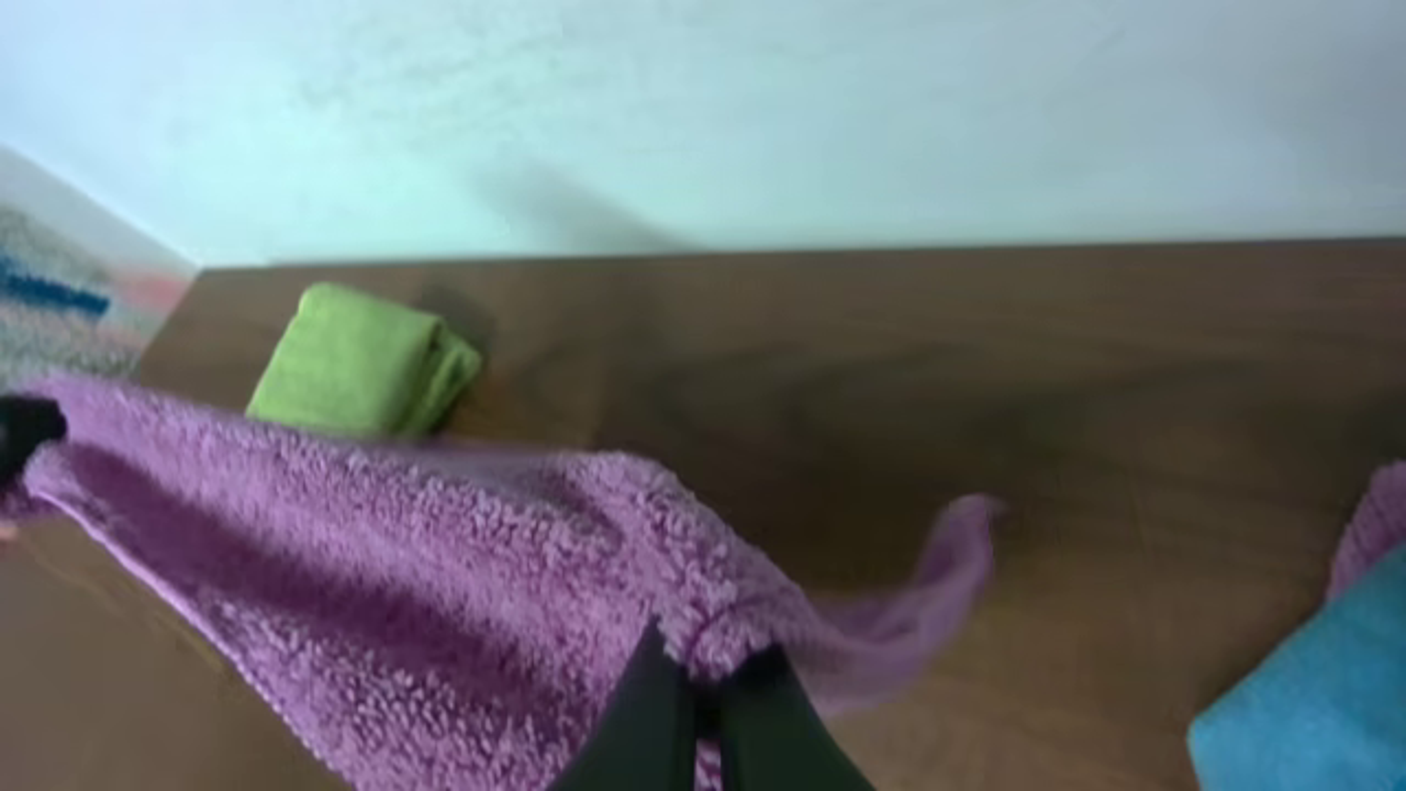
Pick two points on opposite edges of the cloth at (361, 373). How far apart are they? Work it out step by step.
Physical size ≈ 13.7 cm
Edge pixels: (278, 345), (451, 403)
Size in the image = sqrt((451 - 278)^2 + (403 - 345)^2) = 182 px
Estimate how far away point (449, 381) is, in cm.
50.6
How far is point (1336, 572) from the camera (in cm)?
24.9
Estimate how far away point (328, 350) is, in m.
0.503
